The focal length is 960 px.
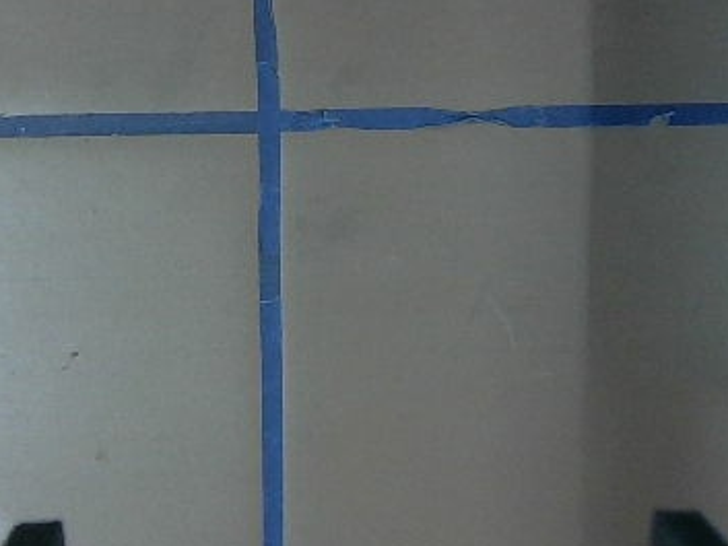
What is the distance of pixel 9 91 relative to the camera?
41.9 centimetres

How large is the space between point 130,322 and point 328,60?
0.506 feet

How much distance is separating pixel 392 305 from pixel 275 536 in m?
0.131

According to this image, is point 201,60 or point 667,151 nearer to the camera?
point 201,60

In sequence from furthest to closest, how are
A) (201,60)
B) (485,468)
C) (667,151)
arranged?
1. (485,468)
2. (667,151)
3. (201,60)

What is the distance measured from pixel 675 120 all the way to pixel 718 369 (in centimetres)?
12.3

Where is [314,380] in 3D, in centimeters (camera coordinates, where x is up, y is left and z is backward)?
(-5.1, 2.4, -46.5)

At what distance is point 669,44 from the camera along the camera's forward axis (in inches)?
17.24

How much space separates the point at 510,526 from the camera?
49.2cm

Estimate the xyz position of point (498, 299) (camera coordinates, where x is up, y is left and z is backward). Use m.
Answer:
(-0.012, -0.063, -0.462)

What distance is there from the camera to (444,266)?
0.456m

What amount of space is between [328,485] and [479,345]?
10.1 centimetres

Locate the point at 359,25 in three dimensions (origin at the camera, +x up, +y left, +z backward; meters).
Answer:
(0.111, 0.002, -0.424)

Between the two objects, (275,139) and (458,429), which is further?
(458,429)

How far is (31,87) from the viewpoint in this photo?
1.374ft

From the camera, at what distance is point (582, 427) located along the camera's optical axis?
1.580 ft

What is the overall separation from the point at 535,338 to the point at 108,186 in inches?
8.40

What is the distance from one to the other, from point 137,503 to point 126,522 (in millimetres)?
11

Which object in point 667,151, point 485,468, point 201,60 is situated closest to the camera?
point 201,60

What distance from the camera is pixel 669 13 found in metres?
0.434

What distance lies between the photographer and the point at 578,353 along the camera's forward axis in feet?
1.548

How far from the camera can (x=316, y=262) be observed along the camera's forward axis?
450 mm
